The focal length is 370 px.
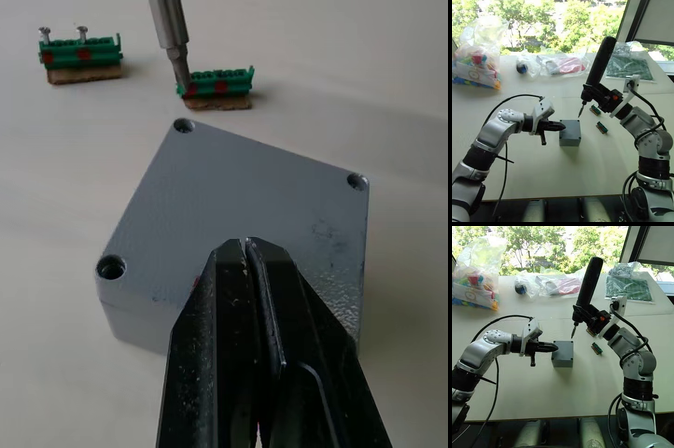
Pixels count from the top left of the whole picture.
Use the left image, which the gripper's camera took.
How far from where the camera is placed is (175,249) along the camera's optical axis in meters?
0.102

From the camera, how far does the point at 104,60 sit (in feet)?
0.647

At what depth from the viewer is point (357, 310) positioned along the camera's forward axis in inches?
3.96

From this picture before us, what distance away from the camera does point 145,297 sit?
0.092 meters

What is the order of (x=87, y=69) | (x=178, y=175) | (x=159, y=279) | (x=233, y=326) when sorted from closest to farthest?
(x=233, y=326) < (x=159, y=279) < (x=178, y=175) < (x=87, y=69)

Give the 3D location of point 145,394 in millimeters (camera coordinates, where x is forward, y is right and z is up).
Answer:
(119, -26, -56)

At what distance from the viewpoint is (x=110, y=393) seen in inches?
4.61

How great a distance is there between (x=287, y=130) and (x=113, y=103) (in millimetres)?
96

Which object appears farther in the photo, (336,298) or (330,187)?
(330,187)

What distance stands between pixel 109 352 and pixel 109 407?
0.018 m

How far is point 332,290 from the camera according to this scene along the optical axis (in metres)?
0.102

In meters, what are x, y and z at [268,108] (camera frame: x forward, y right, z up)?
(0.214, 0.026, 0.067)

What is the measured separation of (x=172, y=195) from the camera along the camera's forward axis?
11.2 cm

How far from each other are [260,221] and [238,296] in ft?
0.142

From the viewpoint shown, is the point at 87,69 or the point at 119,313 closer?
the point at 119,313

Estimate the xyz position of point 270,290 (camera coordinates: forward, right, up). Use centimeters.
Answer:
(7.2, 0.9, -1.3)

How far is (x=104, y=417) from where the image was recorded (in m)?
0.113

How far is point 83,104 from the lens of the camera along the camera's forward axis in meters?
0.187

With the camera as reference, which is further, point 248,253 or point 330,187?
point 330,187

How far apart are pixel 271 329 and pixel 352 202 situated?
7.5 cm

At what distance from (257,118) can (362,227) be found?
111 millimetres

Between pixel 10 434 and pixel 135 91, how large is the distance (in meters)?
0.167

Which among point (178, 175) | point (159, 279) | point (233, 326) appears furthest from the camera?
point (178, 175)
